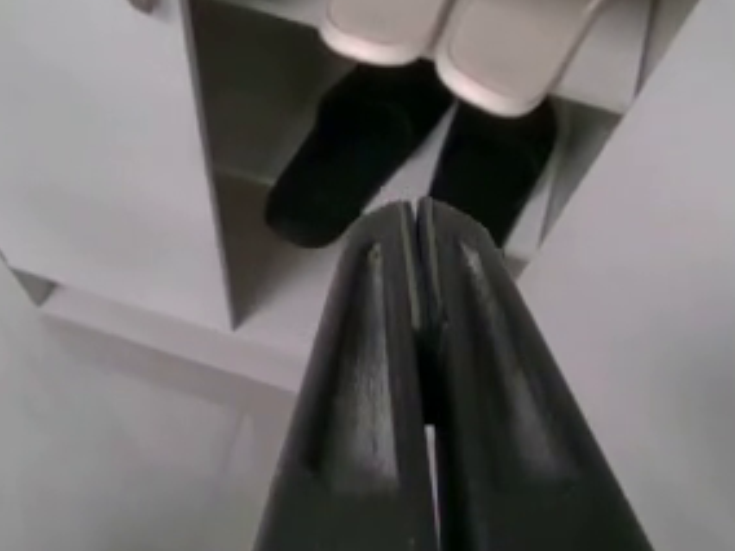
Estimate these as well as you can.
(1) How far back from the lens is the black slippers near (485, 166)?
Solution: ~72.7 cm.
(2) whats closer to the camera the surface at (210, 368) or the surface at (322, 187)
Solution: The surface at (322, 187).
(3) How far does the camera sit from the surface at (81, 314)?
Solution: ~112.5 cm.
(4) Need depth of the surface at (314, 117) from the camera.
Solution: ~81.7 cm.
